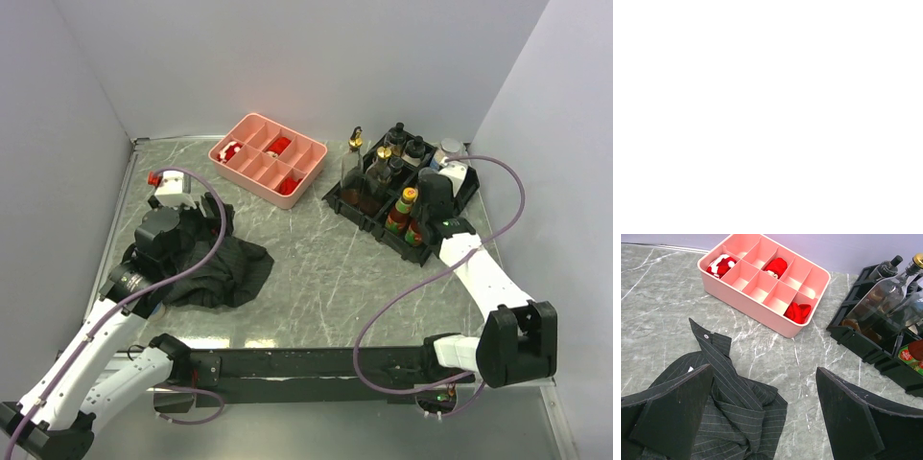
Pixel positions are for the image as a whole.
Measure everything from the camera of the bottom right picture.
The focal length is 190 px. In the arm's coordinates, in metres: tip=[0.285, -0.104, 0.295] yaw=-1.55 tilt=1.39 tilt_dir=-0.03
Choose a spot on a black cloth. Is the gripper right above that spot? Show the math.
Black cloth: pixel (730, 408)
Spot straight below the gripper: (739, 409)
Offset right in the image ≈ -0.016 m
Offset up in the image ≈ 0.000 m
Image right, in the arm's axes = (cos(yaw), sin(yaw)) = (cos(-1.55), sin(-1.55)) = (0.021, -1.000)
Image up, in the arm's axes = (-sin(yaw), cos(yaw)) = (1.000, 0.021)
Move = offset right · image right + offset up · image up = -0.016 · (0.021, -1.000) + 0.000 · (1.000, 0.021) = (0.000, 0.016) m
Target = tip + move = (0.285, -0.104) + (0.000, 0.016) = (0.285, -0.088) m
Distance to move = √(0.000² + 0.016²) = 0.016 m
Lined up (within 0.02 m)? 0.016 < 0.02, so yes
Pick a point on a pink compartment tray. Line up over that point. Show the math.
Pink compartment tray: pixel (758, 304)
Spot straight below the gripper: (739, 409)
Offset right in the image ≈ 0.024 m
Offset up in the image ≈ 0.243 m
Image right, in the arm's axes = (cos(yaw), sin(yaw)) = (cos(-1.55), sin(-1.55)) = (0.021, -1.000)
Image up, in the arm's axes = (-sin(yaw), cos(yaw)) = (1.000, 0.021)
Move = offset right · image right + offset up · image up = 0.024 · (0.021, -1.000) + 0.243 · (1.000, 0.021) = (0.244, -0.019) m
Target = tip + move = (0.285, -0.104) + (0.244, -0.019) = (0.529, -0.123) m
Distance to move = √(0.244² + (-0.019)²) = 0.245 m
Lined up to begin with (within 0.02 m)? 0.245 ≥ 0.02, so no
